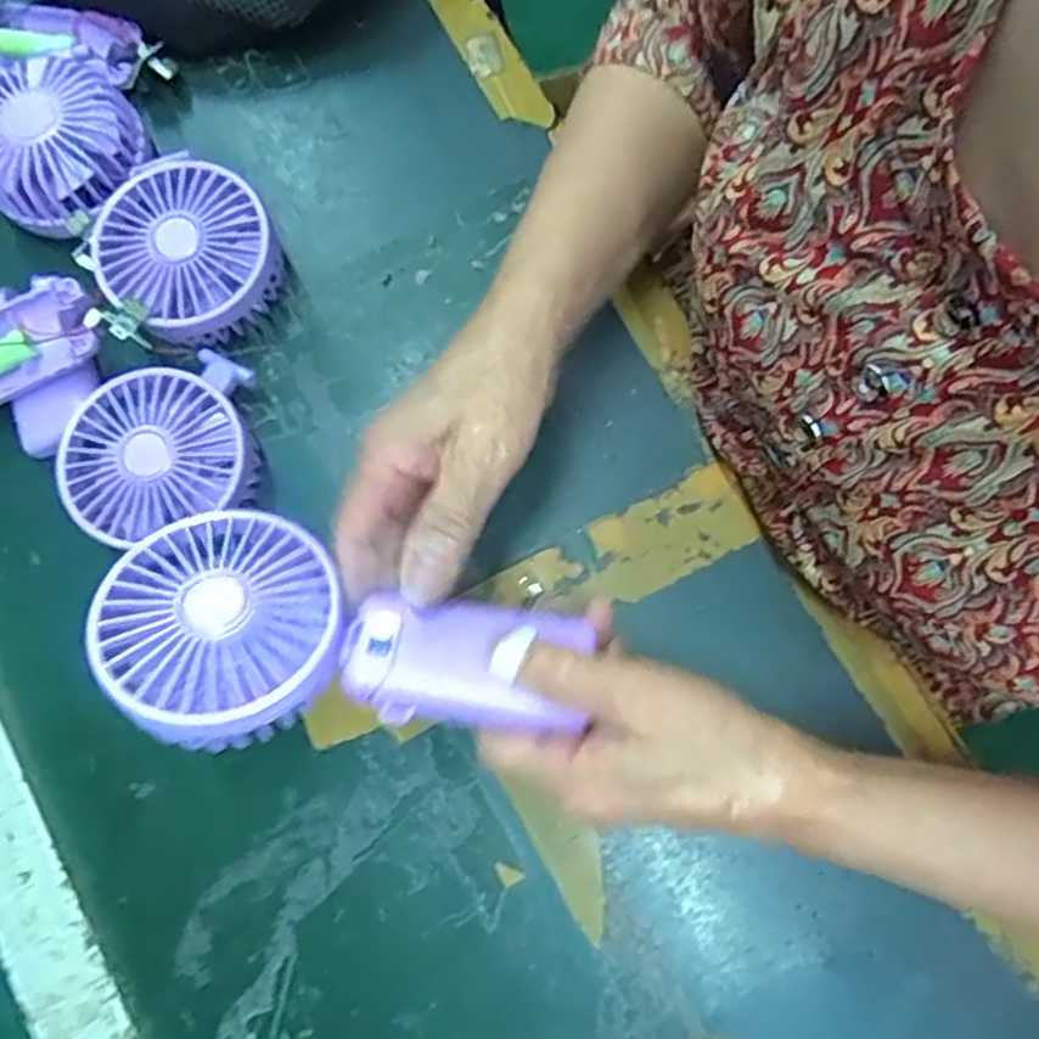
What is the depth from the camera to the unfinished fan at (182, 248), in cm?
42.3
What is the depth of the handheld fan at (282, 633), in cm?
31.6
